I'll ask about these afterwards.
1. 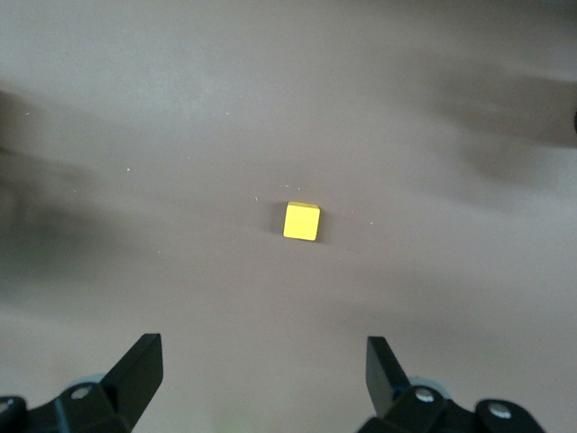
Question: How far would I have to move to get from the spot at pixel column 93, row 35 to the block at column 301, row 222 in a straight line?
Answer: approximately 17.7 inches

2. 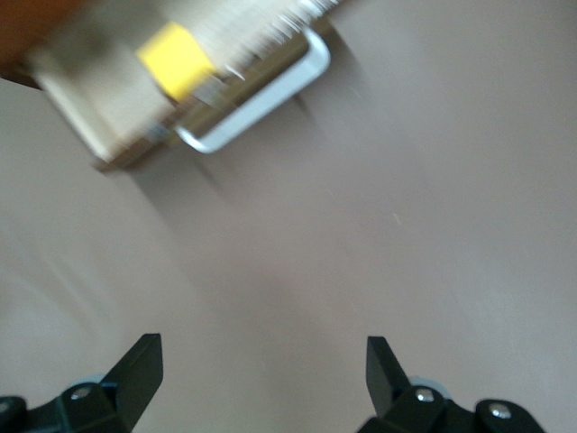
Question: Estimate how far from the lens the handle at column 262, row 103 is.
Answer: approximately 13.5 inches

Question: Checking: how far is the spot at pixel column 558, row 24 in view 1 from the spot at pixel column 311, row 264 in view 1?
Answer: approximately 20.5 inches

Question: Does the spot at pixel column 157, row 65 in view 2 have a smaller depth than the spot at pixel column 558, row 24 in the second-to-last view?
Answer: yes

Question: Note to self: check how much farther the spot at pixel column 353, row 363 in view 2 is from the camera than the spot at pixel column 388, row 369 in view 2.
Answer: approximately 16.7 inches

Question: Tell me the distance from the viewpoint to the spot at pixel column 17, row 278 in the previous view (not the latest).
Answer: approximately 24.7 inches

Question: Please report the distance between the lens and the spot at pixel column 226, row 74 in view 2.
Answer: approximately 12.6 inches

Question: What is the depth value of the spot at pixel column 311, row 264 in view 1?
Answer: approximately 23.4 inches

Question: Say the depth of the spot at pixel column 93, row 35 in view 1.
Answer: approximately 21.9 inches

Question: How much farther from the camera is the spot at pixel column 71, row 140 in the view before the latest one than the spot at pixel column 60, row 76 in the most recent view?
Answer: 9.1 inches

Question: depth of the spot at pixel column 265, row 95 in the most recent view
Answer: approximately 13.4 inches

